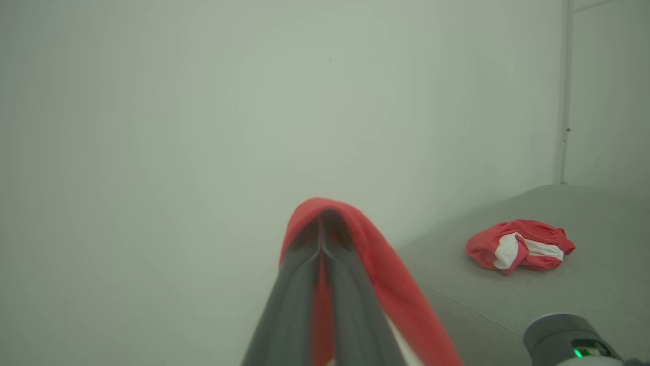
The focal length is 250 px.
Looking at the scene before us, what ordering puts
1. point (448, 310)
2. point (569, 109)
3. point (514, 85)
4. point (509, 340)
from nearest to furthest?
point (509, 340)
point (448, 310)
point (514, 85)
point (569, 109)

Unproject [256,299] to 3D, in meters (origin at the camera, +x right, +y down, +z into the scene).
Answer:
(-0.195, 0.292, 0.678)

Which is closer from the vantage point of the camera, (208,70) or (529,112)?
(208,70)

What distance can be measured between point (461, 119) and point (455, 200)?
33.3 cm

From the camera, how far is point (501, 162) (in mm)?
1174

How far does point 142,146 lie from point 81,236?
0.215 meters

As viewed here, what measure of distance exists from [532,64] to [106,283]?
181.9 centimetres

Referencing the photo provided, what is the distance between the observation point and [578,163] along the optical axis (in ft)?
4.377

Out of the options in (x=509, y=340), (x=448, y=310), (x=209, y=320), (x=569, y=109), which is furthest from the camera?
(x=569, y=109)

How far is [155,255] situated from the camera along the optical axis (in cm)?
53.8

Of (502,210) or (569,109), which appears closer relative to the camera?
(502,210)

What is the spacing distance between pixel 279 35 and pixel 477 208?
3.576 feet

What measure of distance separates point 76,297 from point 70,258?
0.284ft

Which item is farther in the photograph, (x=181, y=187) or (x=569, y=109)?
(x=569, y=109)

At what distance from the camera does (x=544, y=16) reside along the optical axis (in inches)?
45.21

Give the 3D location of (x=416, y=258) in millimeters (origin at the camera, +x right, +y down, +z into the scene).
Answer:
(241, 172, 659)

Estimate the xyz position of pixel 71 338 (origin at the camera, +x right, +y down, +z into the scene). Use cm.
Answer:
(-53.8, 30.4, 48.0)

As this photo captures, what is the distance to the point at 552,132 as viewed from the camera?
139.0cm

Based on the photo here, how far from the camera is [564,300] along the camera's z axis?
423mm

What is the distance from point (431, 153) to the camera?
0.915 metres

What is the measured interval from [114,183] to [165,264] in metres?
0.206

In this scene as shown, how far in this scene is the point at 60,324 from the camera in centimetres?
46.7

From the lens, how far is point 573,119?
1.314 metres
